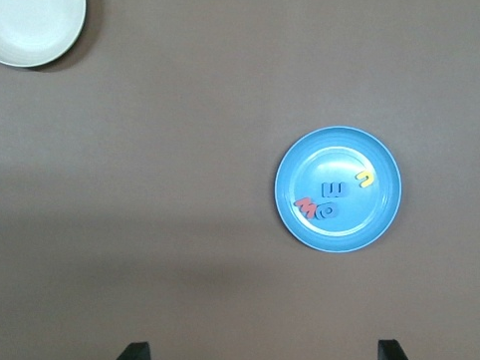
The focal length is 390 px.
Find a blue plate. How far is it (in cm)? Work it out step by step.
Location: (339, 180)
Edges: (275, 189), (400, 189)
Apparent size = 400 - 275 = 125 px
Real size: about 19.6 cm
Depth = focal length * real size / apparent size = 390 * 19.6 / 125 = 61.2 cm
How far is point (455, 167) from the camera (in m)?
0.617
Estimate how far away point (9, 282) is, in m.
0.640
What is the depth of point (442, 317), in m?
0.639
